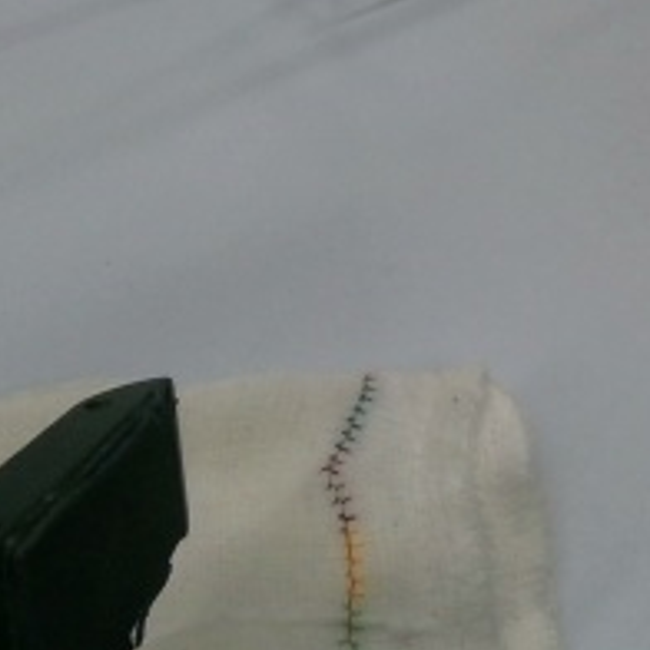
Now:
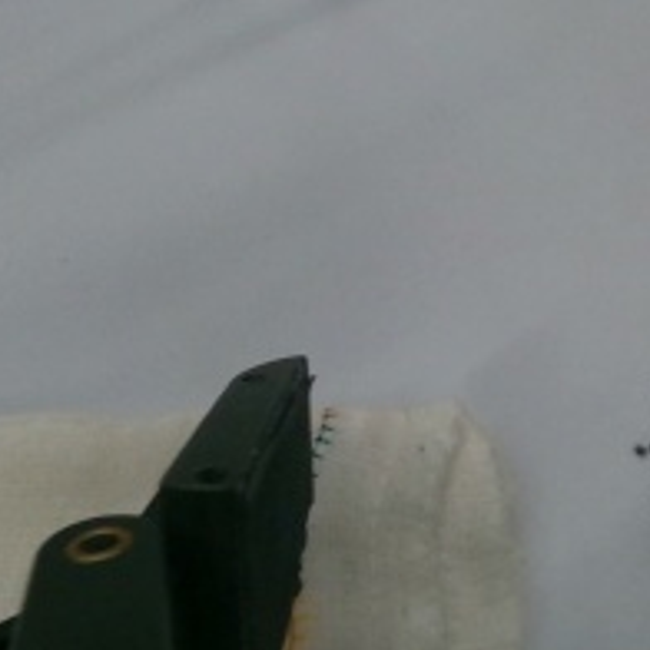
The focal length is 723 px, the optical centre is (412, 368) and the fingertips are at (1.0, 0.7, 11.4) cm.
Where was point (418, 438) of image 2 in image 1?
[451, 391]
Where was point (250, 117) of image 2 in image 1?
[271, 142]
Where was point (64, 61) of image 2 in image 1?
[88, 96]
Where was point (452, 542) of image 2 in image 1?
[485, 481]
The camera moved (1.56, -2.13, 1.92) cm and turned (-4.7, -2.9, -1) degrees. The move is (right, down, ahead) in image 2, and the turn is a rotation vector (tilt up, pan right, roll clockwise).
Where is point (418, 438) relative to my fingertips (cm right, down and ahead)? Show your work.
Same point in image 1: (451, 391)
Lens distortion: small
With the camera's turn undone = (451, 391) rotated by (4.7, 2.9, 1) degrees = (488, 333)
Shift in y = 333 − 438 = -105 px
Pixels from centre = 333 − 368 = -35 px
Depth = (focal length × move down − pixels from centre × move ahead) / shift = (723 × (-2.13) − (-35) × 1.92) / (-105) = (-1539.99 − (-67.2)) / (-105) = -1472.79 / (-105) = 14.0 cm
Right of the camera = (x − centre x) × depth / focal length = (418 − 412) × 14.0 / 723 = 0.1 cm
Down from the camera = (y − centre y) × depth / focal length = (438 − 368) × 14.0 / 723 = 1.4 cm
From the fingertips = (right, down, depth) − fingertips = (0.1, 1.4, 14.0) − (1.0, 0.7, 11.4) = (-0.9, 0.7, 2.6) cm
Between the fingers? no
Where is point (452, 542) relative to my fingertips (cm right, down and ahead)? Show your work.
Same point in image 1: (485, 481)
Lens distortion: small
With the camera's turn undone = (485, 481) rotated by (4.7, 2.9, 1) degrees = (520, 423)
Shift in y = 423 − 542 = -119 px
Pixels from centre = 423 − 368 = 55 px
Depth = (focal length × move down − pixels from centre × move ahead) / shift = (723 × (-2.13) − 55 × 1.92) / (-119) = (-1539.99 − 105.6) / (-119) = -1645.59 / (-119) = 13.8 cm
Right of the camera = (x − centre x) × depth / focal length = (452 − 412) × 13.8 / 723 = 0.8 cm
Down from the camera = (y − centre y) × depth / focal length = (542 − 368) × 13.8 / 723 = 3.3 cm
From the fingertips = (right, down, depth) − fingertips = (0.8, 3.3, 13.8) − (1.0, 0.7, 11.4) = (-0.2, 2.6, 2.4) cm
Between the fingers? no
